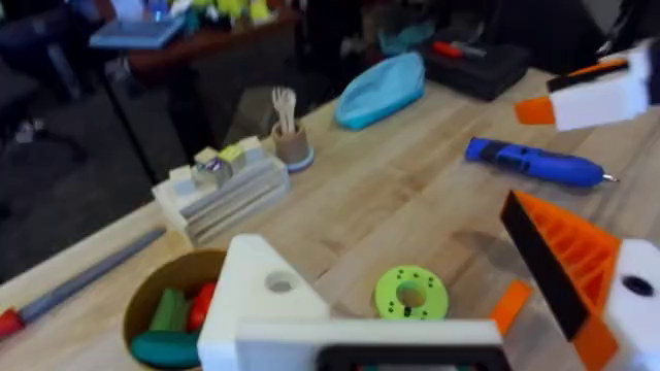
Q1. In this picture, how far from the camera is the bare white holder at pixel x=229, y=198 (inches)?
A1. Roughly 22.9 inches

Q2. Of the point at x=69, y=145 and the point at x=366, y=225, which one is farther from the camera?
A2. The point at x=69, y=145

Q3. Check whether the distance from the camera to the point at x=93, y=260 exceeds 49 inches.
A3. No

